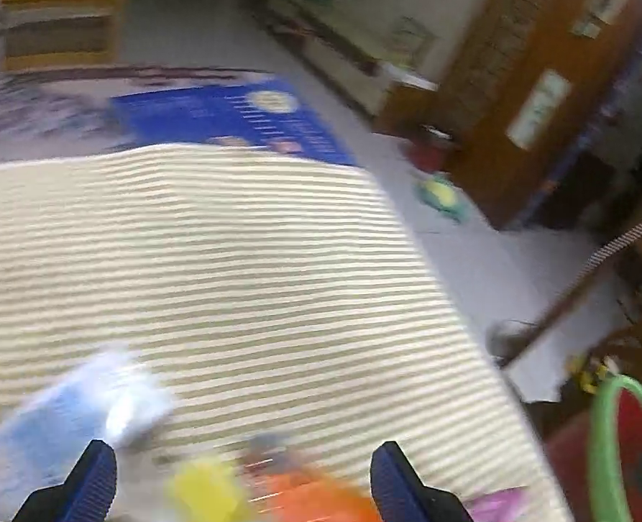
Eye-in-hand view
From the viewpoint of this photo, point (157,267) is 0.32 m away.
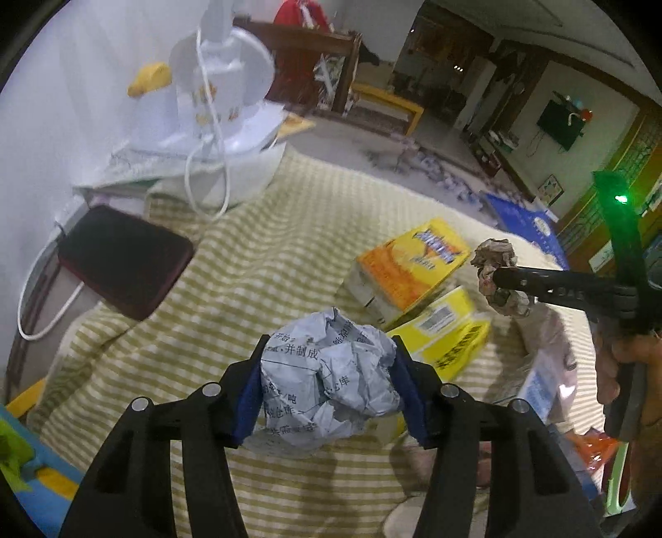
From the viewpoint of this photo, point (406,132) is 1.59 m away.
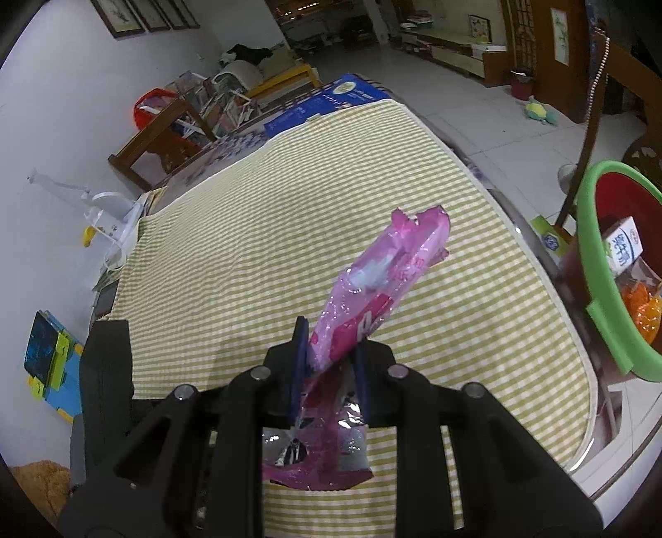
From the viewpoint of this photo, point (263,101) is 1.70 m away.
